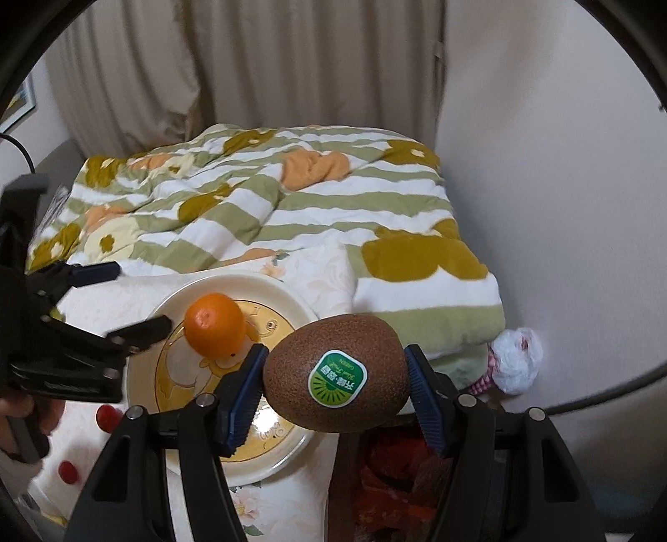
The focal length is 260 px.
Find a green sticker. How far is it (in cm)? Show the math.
Pixel: (337, 373)
Edge pixels: (314, 366), (358, 395)
Size in pixels = √((358 − 314)² + (395 − 366)²) = 53 px
Real size ≈ 1.8 cm
Distance = focal length × real size / size in pixels = 260 × 1.8 / 53 = 8.8 cm
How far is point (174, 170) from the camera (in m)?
0.81
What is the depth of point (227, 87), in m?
0.88
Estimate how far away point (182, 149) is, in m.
0.90
